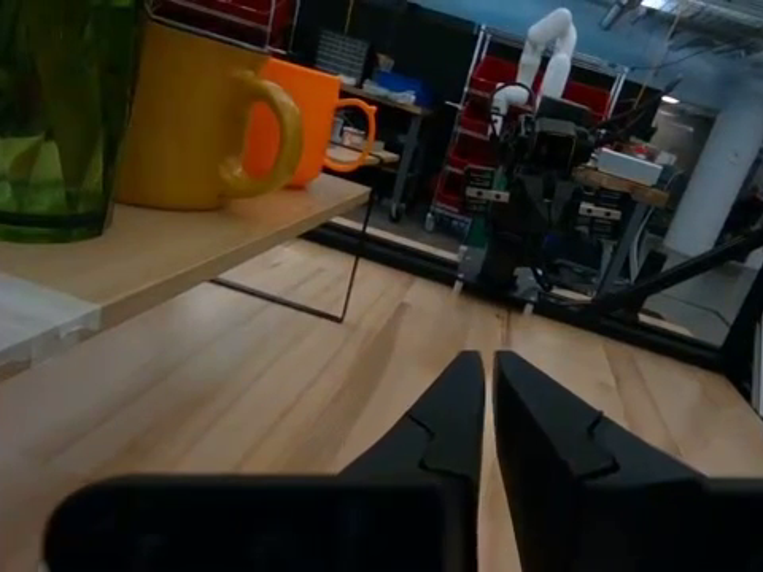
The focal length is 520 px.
What's the lateral misalignment of the handle at (263, 89) relative to the jaws?

Left by 11 centimetres.

Along the approach direction, how far must the gripper still advance to reach the handle at (263, 89)?

Approx. 20 centimetres.

I need the offset from my fingertips to the orange mug at (309, 85) along my own left/right, up/down and forward/back axes.

Left by 11 centimetres / up by 7 centimetres / forward by 31 centimetres.

Quick one: in the hand's frame, is the handle at (263, 89) up or down from the tool line, and how far?

Up by 6 centimetres.

